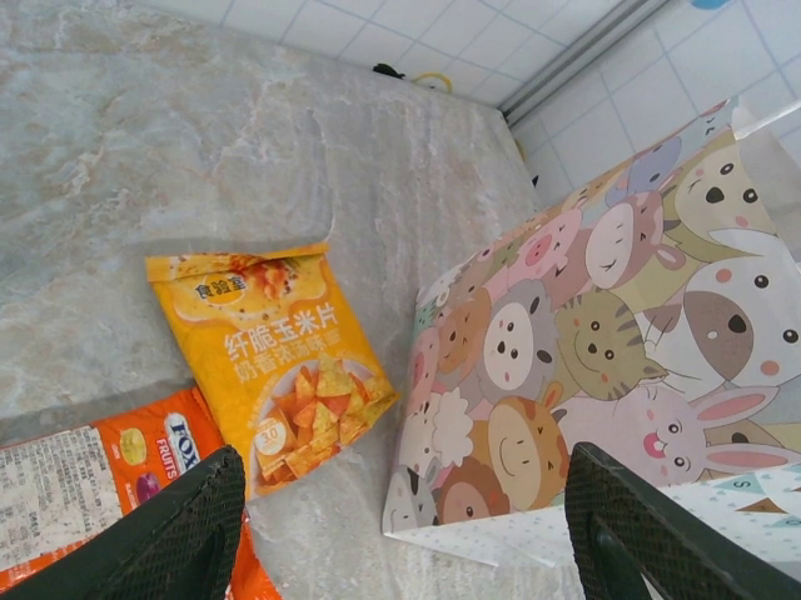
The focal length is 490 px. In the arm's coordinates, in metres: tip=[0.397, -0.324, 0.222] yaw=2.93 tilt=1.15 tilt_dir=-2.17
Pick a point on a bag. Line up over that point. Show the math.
Bag: at (627, 324)
Spot straight below the gripper: (128, 539)
Error right in the picture ≈ 0.135 m
Error up in the picture ≈ 0.080 m
Picture right, in the arm's axes = (cos(yaw), sin(yaw)) = (cos(2.93), sin(2.93)) = (-0.978, 0.210)
Picture up, in the arm's axes = (-sin(yaw), cos(yaw)) = (-0.210, -0.978)
Move = error right × picture right + error up × picture up = 0.135 × (-0.978, 0.210) + 0.080 × (-0.210, -0.978) = (-0.149, -0.050) m
Target = tip + move = (0.397, -0.324) + (-0.149, -0.050) = (0.248, -0.374) m
Length of the move = √((-0.149)² + (-0.050)²) = 0.157 m
Lined up already (within 0.02 m)? 0.157 ≥ 0.02, so no
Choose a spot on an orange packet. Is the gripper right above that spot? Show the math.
Orange packet: at (76, 480)
Spot straight below the gripper: (128, 539)
Error right in the picture ≈ -0.033 m
Error up in the picture ≈ 0.020 m
Picture right, in the arm's axes = (cos(yaw), sin(yaw)) = (cos(2.93), sin(2.93)) = (-0.978, 0.210)
Picture up, in the arm's axes = (-sin(yaw), cos(yaw)) = (-0.210, -0.978)
Move = error right × picture right + error up × picture up = -0.033 × (-0.978, 0.210) + 0.020 × (-0.210, -0.978) = (0.028, -0.026) m
Target = tip + move = (0.397, -0.324) + (0.028, -0.026) = (0.425, -0.350) m
Length of the move = √(0.028² + (-0.026)²) = 0.038 m
Lined up (within 0.02 m)? 0.038 ≥ 0.02, so no
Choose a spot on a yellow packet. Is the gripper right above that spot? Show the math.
Yellow packet: at (293, 381)
Spot straight below the gripper: (128, 539)
Error right in the picture ≈ 0.067 m
Error up in the picture ≈ 0.090 m
Picture right, in the arm's axes = (cos(yaw), sin(yaw)) = (cos(2.93), sin(2.93)) = (-0.978, 0.210)
Picture up, in the arm's axes = (-sin(yaw), cos(yaw)) = (-0.210, -0.978)
Move = error right × picture right + error up × picture up = 0.067 × (-0.978, 0.210) + 0.090 × (-0.210, -0.978) = (-0.084, -0.074) m
Target = tip + move = (0.397, -0.324) + (-0.084, -0.074) = (0.313, -0.398) m
Length of the move = √((-0.084)² + (-0.074)²) = 0.112 m
Lined up (within 0.02 m)? 0.112 ≥ 0.02, so no
